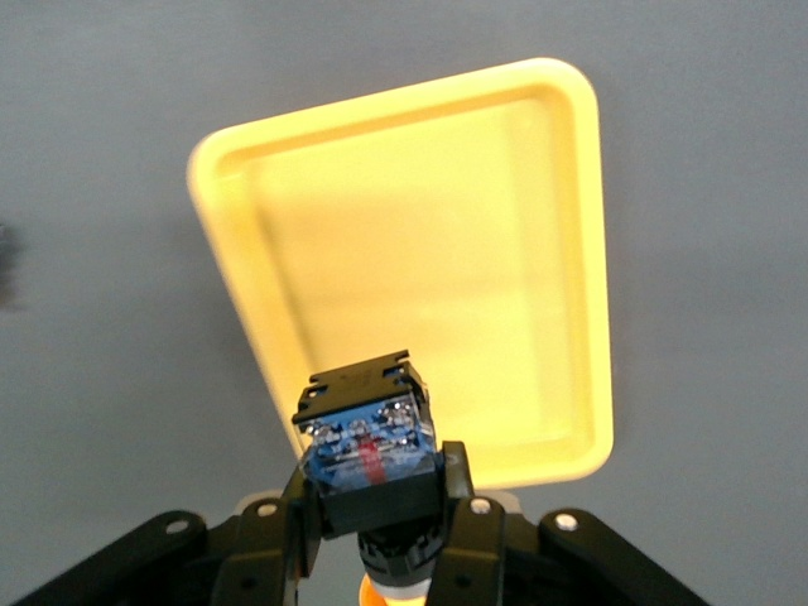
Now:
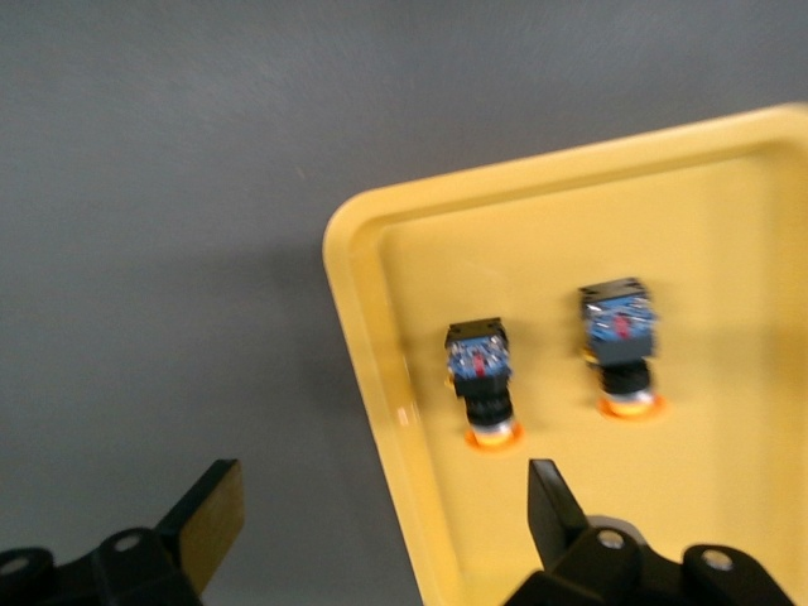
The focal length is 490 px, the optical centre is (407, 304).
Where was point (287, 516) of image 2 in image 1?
[191, 424]
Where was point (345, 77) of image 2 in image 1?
[199, 27]
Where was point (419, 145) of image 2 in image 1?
[270, 89]
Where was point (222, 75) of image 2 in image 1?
[86, 21]
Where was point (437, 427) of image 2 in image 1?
[310, 336]
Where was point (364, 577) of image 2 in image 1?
[264, 472]
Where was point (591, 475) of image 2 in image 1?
[439, 369]
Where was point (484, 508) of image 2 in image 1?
hidden
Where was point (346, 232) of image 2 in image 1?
[207, 166]
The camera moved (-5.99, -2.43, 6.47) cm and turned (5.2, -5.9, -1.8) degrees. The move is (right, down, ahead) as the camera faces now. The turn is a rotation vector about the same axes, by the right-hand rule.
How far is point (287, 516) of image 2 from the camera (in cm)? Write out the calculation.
Same point in image 1: (191, 424)
Lens distortion: small
Without the rotation = (191, 424) rotated by (-5.2, 5.9, 1.8) degrees = (240, 461)
Disparity in y = 461 − 516 = -55 px
Pixels from centre = 461 − 304 = 157 px
Depth = (focal length × move down − pixels from centre × move ahead) ÷ disparity = (490 × (-2.43) − 157 × 6.47) ÷ (-55) = (-1190.7 − 1015.79) ÷ (-55) = -2206.49 ÷ (-55) = 40.1 cm
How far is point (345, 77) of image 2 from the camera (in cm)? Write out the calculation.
Same point in image 1: (199, 27)
Lens distortion: small
Without the rotation = (199, 27) rotated by (-5.2, 5.9, 1.8) degrees = (271, 86)
Disparity in x = 271 − 345 = -74 px
Pixels from centre = 271 − 407 = -136 px
Depth = (focal length × move right − pixels from centre × move ahead) ÷ disparity = (490 × (-5.99) − (-136) × 6.47) ÷ (-74) = (-2935.1 − (-879.92)) ÷ (-74) = -2055.18 ÷ (-74) = 27.8 cm
